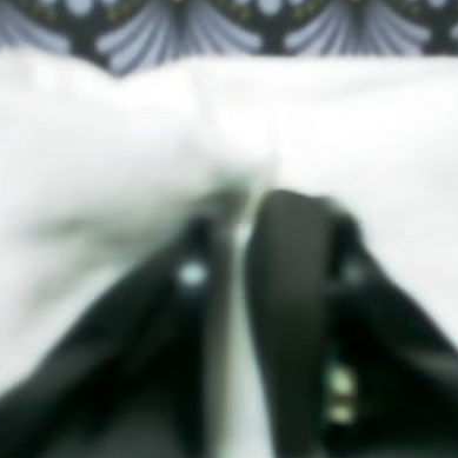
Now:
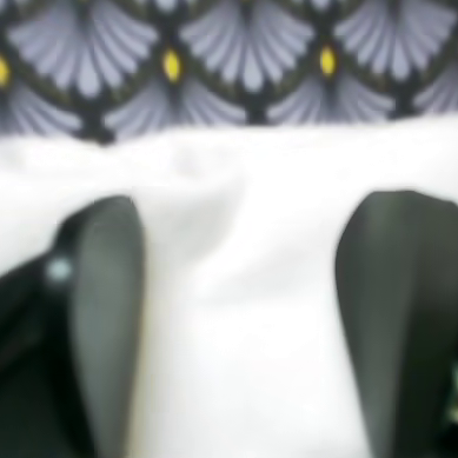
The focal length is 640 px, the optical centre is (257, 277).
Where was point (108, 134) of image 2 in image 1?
[103, 59]
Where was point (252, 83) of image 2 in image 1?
[269, 5]
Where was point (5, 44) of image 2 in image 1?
out of view
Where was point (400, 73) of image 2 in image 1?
out of view
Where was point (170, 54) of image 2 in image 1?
out of view
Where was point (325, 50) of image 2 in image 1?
out of view
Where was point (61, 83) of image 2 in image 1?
out of view
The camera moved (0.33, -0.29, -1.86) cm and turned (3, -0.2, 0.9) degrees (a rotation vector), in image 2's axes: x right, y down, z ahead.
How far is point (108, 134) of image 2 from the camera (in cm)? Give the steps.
In image 1: (103, 59)
Lens distortion: small
With the camera's turn undone = (103, 59) rotated by (-3, 0.2, -0.9) degrees = (105, 98)
Parallax in y = 98 - 134 = -36 px
Pixels from centre = 98 - 277 = -179 px
Depth = (focal length * move down - pixels from centre * move ahead) / parallax = (640 * (-0.29) - (-179) * (-1.86)) / (-36) = (-185.6 - 332.94) / (-36) = -518.54 / (-36) = 14.4 cm
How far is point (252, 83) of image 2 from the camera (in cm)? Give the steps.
In image 1: (269, 5)
Lens distortion: small
With the camera's turn undone = (269, 5) rotated by (-3, 0.2, -0.9) degrees = (267, 44)
Parallax in y = 44 - 83 = -39 px
Pixels from centre = 44 - 277 = -233 px
Depth = (focal length * move down - pixels from centre * move ahead) / parallax = (640 * (-0.29) - (-233) * (-1.86)) / (-39) = (-185.6 - 433.38) / (-39) = -618.98 / (-39) = 15.9 cm
